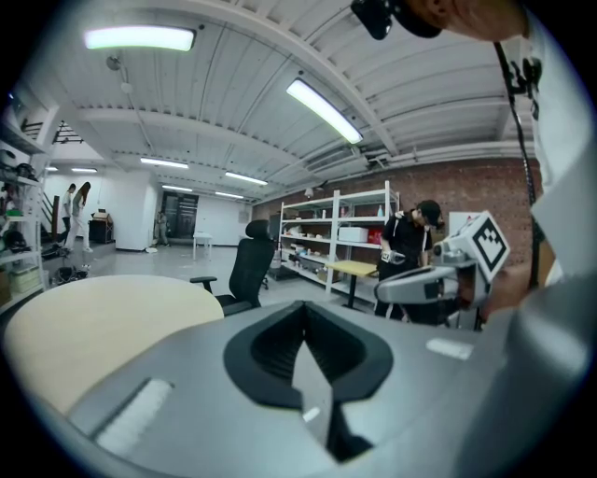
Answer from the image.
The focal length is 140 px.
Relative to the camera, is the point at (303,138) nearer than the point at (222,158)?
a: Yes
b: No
a
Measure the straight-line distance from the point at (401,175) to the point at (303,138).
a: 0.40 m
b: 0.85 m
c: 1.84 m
c
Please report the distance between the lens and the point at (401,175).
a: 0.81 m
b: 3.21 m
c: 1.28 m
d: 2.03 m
d
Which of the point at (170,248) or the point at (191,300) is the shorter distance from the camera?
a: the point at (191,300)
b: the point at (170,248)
a
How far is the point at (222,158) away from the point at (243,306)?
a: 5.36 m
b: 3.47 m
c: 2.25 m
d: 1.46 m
b
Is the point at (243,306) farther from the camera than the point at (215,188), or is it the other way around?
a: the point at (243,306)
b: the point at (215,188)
b
